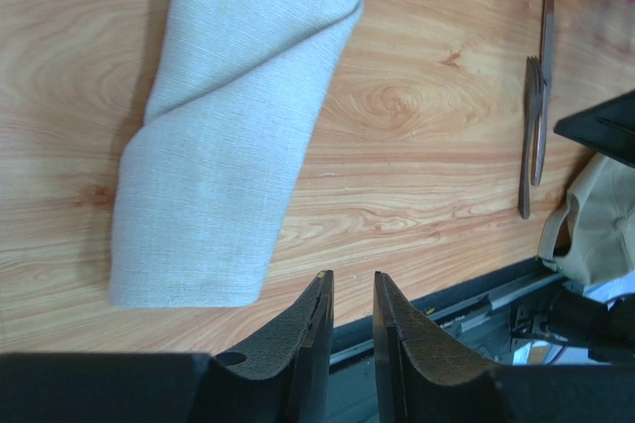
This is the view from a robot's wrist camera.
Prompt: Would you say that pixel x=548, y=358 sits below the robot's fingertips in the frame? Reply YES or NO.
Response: YES

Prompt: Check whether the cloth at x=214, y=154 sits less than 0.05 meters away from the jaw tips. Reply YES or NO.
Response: NO

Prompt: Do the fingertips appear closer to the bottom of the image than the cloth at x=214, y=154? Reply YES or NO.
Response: YES

